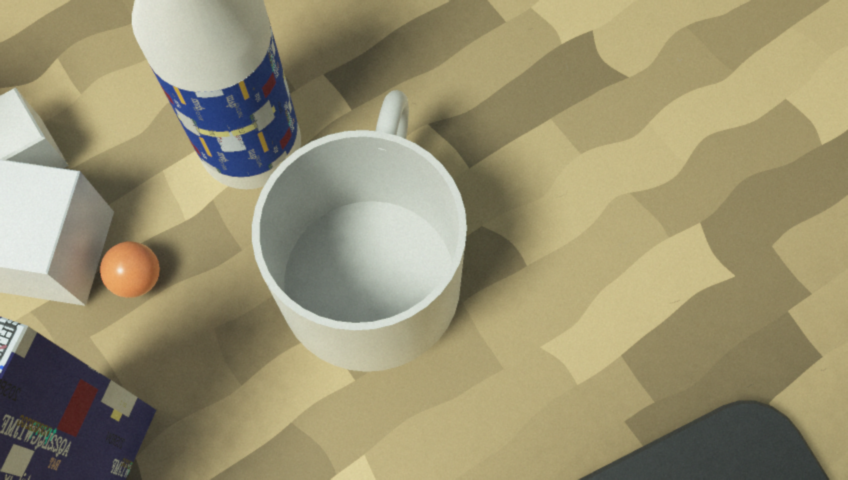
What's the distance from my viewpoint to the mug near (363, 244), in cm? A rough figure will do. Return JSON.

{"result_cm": 46}

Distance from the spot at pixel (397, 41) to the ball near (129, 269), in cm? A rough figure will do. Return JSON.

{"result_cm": 19}

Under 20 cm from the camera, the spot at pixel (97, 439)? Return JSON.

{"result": false}

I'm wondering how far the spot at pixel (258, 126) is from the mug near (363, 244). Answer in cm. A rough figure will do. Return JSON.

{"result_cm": 8}

